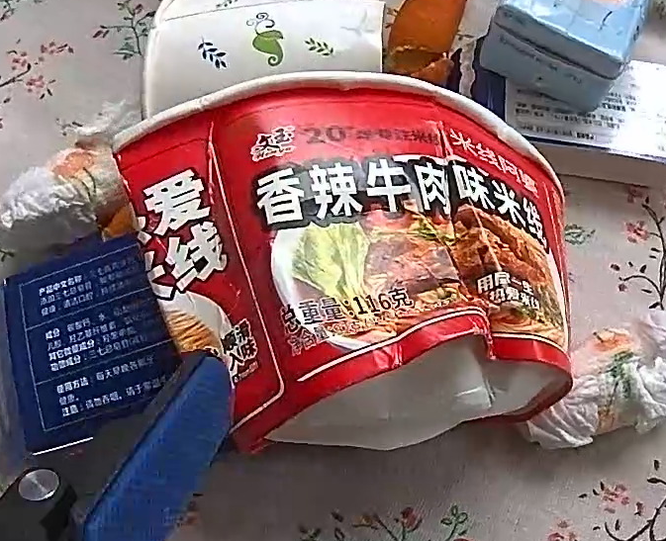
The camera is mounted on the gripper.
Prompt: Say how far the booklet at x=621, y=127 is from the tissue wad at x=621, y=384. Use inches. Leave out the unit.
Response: 4.1

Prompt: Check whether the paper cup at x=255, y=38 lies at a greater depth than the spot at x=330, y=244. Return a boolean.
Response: true

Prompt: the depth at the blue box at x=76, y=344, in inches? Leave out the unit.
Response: 6.4

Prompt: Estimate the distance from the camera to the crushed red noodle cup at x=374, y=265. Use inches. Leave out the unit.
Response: 5.3

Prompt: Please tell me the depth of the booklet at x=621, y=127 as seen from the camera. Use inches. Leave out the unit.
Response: 8.4

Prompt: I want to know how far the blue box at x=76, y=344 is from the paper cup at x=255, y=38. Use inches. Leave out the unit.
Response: 4.4

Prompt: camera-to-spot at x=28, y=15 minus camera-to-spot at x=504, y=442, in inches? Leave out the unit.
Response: 3.0

